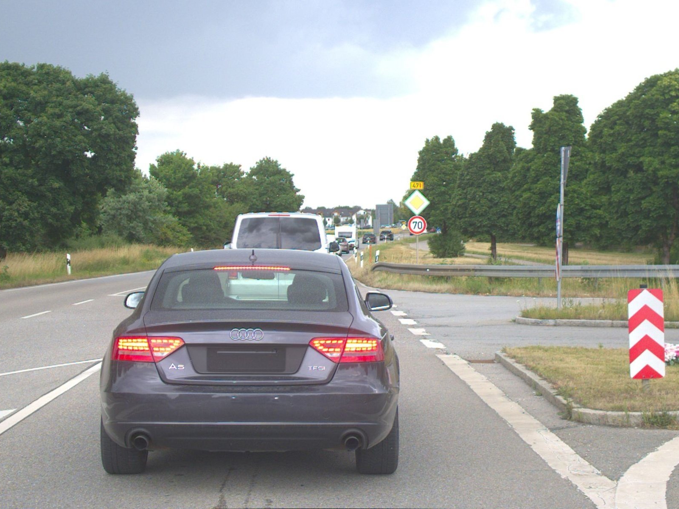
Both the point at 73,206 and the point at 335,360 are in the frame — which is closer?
the point at 335,360

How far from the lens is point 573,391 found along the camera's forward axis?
12.6 metres

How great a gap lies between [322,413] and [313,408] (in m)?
0.05

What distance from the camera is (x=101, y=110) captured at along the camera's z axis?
70462 mm

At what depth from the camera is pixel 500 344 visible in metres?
20.6

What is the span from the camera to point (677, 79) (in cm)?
6483

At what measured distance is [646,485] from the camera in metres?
8.86

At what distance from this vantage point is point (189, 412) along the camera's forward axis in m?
7.94

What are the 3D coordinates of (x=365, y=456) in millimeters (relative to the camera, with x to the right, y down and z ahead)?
(146, 1122, 8136)

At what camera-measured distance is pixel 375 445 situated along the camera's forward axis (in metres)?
8.07

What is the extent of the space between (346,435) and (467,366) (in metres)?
8.95

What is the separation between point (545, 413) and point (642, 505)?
13.5 ft

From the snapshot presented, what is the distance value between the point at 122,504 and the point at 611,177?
60804mm

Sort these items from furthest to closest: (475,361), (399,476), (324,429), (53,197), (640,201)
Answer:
(53,197) → (640,201) → (475,361) → (399,476) → (324,429)

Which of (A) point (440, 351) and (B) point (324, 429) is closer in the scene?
(B) point (324, 429)

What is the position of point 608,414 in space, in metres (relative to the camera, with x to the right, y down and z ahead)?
(2.14, 1.27, 11.61)

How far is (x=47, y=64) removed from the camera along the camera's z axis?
7354 centimetres

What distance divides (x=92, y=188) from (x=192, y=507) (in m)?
64.6

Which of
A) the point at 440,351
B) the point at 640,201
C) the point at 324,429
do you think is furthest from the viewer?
the point at 640,201

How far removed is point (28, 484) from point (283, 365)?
1922 millimetres

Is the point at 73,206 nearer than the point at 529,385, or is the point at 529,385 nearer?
the point at 529,385

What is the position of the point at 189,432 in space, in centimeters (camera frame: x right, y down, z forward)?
(-82, 97, 795)

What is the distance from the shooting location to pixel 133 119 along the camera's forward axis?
2854 inches
